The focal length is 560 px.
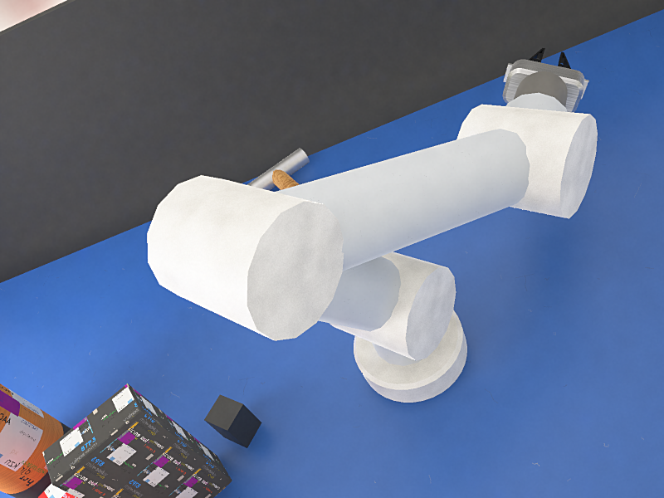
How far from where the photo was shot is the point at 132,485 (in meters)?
0.491

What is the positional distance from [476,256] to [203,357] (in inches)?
13.92

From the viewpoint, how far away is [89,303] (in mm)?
842

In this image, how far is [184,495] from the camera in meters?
0.538

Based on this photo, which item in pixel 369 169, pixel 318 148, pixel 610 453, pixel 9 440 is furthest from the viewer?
pixel 318 148

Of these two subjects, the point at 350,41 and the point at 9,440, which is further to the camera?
the point at 350,41

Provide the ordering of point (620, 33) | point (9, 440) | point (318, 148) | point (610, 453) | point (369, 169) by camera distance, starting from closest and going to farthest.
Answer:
point (369, 169)
point (610, 453)
point (9, 440)
point (620, 33)
point (318, 148)

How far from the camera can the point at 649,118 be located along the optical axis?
70.1 centimetres

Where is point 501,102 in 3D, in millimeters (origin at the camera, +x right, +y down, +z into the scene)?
(249, -215, 820)

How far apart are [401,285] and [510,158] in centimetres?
13.5

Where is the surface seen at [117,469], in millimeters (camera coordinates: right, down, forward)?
(-181, 186, 472)

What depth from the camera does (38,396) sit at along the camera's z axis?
0.749 metres

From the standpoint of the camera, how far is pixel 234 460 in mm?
586

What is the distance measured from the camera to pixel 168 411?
658mm

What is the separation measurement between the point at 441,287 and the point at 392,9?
1.785 ft

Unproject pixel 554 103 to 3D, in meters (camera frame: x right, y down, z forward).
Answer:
(0.204, -0.134, 0.512)

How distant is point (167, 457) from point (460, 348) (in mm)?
291

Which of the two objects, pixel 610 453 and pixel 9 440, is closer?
pixel 610 453

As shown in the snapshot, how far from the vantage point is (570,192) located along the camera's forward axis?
0.464 m

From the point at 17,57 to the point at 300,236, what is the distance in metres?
0.707

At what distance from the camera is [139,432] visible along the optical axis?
1.534ft

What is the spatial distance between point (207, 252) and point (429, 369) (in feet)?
0.966
